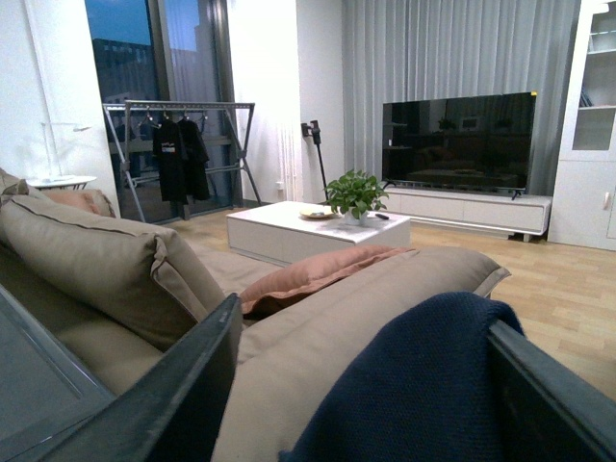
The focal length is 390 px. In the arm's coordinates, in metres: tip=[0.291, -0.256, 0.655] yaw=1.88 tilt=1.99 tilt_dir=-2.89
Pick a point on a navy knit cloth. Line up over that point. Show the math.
Navy knit cloth: pixel (424, 385)
Going straight down, the gripper lands at: (352, 362)
Offset right in the picture: about 0.015 m
Offset up in the picture: about -0.015 m
Picture right, in the arm's axes = (cos(yaw), sin(yaw)) = (cos(1.88), sin(1.88)) = (-0.304, 0.953)
Picture up, in the arm's axes = (-sin(yaw), cos(yaw)) = (-0.953, -0.304)
Move = offset right * picture right + offset up * picture up = 0.015 * (-0.304, 0.953) + (-0.015) * (-0.953, -0.304) = (0.010, 0.019) m
Target = tip + move = (0.291, -0.256) + (0.010, 0.019) = (0.301, -0.237) m
Length of the move = sqrt(0.010^2 + 0.019^2) = 0.021 m
Lined up already (within 0.02 m)? 0.021 >= 0.02, so no
